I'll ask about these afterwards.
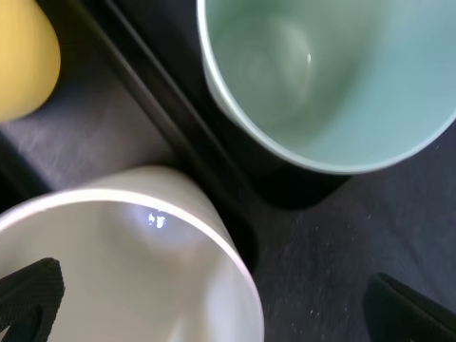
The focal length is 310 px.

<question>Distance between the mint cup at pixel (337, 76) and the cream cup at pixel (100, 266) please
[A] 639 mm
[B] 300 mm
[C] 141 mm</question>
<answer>C</answer>
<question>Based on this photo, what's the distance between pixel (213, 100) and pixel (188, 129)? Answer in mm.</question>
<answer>19 mm.</answer>
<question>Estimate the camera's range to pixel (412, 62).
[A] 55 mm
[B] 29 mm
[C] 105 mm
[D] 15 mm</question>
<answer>C</answer>
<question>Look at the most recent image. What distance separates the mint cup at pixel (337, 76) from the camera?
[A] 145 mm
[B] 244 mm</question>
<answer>A</answer>
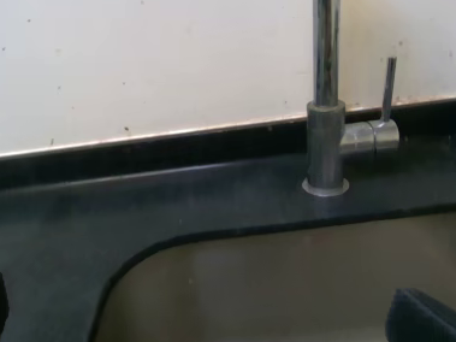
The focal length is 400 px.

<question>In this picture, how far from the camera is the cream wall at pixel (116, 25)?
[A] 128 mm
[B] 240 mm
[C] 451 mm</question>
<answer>C</answer>
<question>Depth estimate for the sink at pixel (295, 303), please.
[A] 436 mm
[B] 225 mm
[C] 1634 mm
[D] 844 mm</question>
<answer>A</answer>
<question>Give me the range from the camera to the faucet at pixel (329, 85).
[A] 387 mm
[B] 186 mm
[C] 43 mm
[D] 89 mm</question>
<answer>A</answer>
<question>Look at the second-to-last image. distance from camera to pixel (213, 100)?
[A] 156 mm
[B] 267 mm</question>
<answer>A</answer>
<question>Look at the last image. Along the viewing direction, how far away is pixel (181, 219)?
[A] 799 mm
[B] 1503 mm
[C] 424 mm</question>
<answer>C</answer>
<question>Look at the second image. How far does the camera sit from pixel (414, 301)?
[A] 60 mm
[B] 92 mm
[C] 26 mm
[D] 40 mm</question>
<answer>B</answer>
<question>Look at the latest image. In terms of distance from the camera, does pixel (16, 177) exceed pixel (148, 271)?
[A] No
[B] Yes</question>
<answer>B</answer>
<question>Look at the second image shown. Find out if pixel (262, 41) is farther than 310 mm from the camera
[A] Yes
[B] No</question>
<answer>A</answer>
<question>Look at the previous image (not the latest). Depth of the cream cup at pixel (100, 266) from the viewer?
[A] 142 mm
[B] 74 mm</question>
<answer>A</answer>
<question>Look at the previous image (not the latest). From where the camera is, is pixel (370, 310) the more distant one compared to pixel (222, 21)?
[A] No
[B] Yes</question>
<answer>A</answer>
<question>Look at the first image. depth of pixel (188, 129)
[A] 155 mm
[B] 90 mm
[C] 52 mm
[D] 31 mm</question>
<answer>A</answer>
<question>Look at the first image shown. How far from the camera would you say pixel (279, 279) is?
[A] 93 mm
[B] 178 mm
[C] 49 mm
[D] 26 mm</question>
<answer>B</answer>
